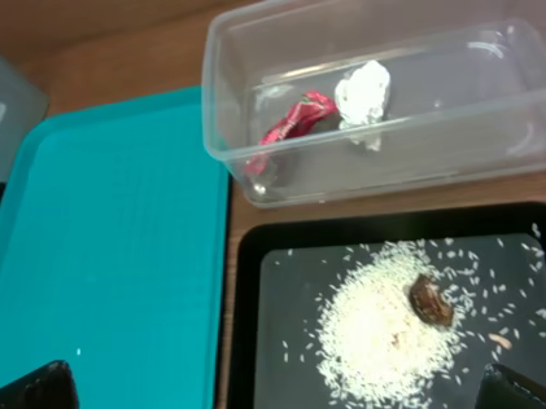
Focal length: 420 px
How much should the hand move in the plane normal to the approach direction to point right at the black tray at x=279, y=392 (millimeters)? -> Right 4 millimeters, down 204 millimeters
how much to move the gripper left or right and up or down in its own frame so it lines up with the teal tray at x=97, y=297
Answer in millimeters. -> Left 189 millimeters, down 178 millimeters
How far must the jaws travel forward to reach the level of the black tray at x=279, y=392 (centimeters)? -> 19.7 centimeters
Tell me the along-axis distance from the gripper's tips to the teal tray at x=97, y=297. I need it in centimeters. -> 30.4 centimeters
